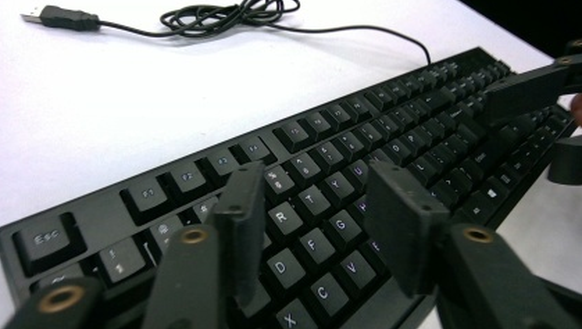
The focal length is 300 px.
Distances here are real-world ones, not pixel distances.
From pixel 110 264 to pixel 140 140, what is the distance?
81 mm

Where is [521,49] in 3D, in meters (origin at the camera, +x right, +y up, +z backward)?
(0.337, 0.169, -0.436)

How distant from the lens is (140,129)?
0.175 metres

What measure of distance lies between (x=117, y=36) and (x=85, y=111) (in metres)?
0.080

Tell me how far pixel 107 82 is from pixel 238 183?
0.157 m

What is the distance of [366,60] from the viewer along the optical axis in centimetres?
29.3

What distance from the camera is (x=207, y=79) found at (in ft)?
0.710

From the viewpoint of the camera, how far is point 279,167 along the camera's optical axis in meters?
0.157

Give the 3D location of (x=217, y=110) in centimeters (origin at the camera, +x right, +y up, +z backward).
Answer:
(-4.9, 3.6, -20.0)

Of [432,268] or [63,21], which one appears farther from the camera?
[63,21]

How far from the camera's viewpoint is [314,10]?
0.333 m

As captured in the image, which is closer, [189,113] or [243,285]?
[243,285]

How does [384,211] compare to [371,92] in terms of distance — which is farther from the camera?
[371,92]

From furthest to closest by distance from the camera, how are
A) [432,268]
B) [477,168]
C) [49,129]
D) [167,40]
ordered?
[167,40] > [477,168] > [49,129] > [432,268]

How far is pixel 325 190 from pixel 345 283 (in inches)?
1.86

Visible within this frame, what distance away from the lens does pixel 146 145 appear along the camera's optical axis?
17.0 cm

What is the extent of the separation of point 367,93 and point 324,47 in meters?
0.092

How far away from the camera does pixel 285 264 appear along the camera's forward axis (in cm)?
12.8

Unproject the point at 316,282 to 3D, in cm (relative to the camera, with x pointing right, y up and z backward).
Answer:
(1.1, -5.0, -12.8)

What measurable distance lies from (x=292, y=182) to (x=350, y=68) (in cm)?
16.6

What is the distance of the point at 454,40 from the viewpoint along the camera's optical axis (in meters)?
0.389

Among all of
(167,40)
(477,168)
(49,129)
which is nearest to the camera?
(49,129)

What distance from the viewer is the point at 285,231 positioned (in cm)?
13.7
